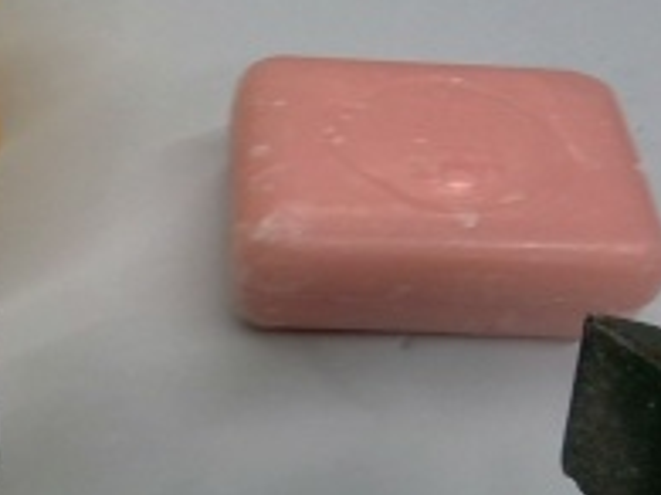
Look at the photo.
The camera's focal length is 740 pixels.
### Is the spot at (422, 38) nearer than 0.1m to the camera or not?
no

### Report the point-to-point distance between the spot at (350, 347) and the spot at (577, 25). Use metres. A rough figure will do.
0.13m

### What is the true 3D distance from the spot at (103, 161) to the spot at (422, 38) (metres)? A rough figure will do.
0.09m

### What's the camera's distance to the spot at (266, 52) (metres)? A rough figure will do.
0.19m

